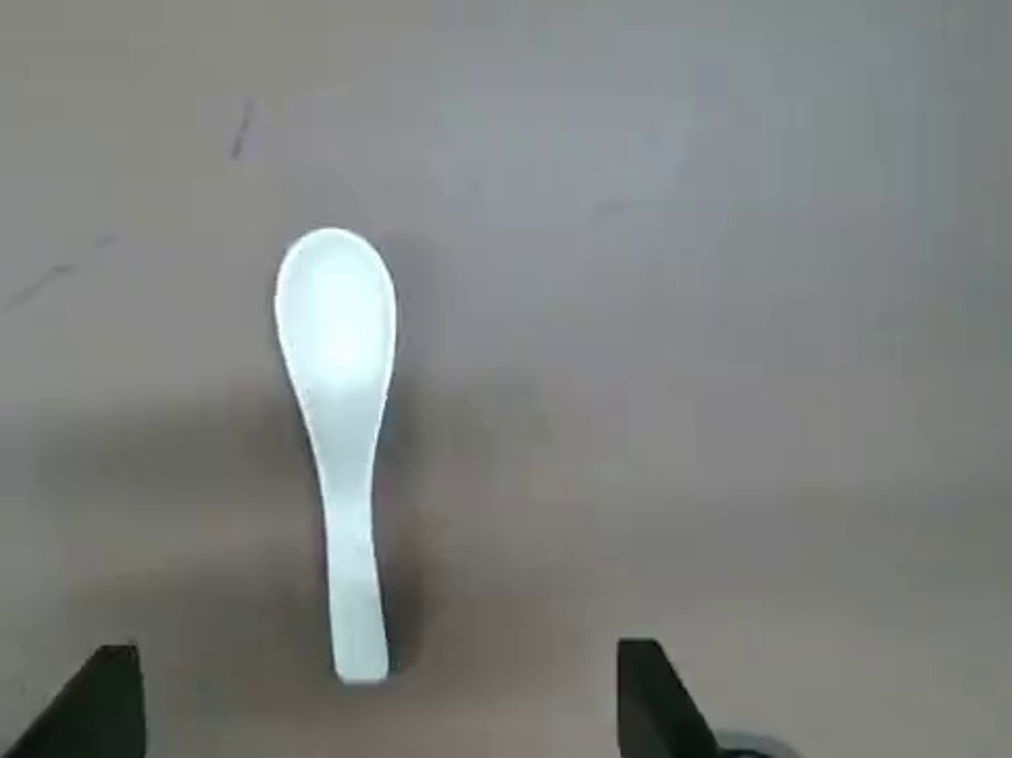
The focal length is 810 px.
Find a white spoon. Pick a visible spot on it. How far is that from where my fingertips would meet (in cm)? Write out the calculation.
Where the fingertips would meet: at (387, 648), depth ≈ 15.6 cm
White spoon: at (334, 284), depth ≈ 24.7 cm
Ahead = object depth - fingertip depth = 24.7 - 15.6 = 9.1 cm
Right of the fingertips ≈ -2.1 cm
Down from the fingertips ≈ -8.0 cm
Distance = √(ahead² + right² + down²) = √(9.1² + (-2.1)² + (-8.0)²) = 12.3 cm
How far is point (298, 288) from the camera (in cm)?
24.8
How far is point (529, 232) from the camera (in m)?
0.26
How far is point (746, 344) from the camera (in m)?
0.26
